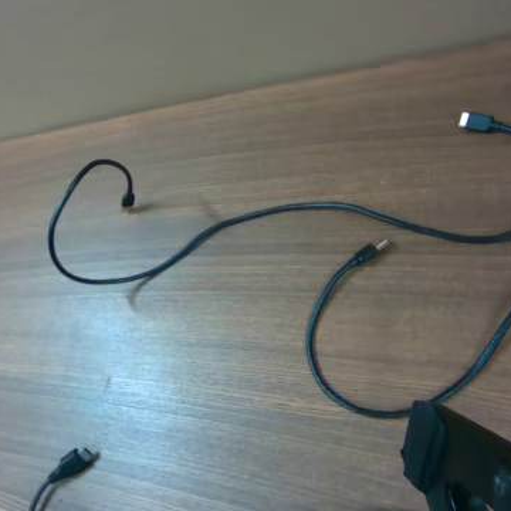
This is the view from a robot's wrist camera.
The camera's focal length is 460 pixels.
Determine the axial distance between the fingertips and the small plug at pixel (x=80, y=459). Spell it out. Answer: Twenty-six centimetres.
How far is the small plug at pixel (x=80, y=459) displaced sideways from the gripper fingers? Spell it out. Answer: Left by twelve centimetres.
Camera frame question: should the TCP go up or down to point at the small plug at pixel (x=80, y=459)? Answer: Down.
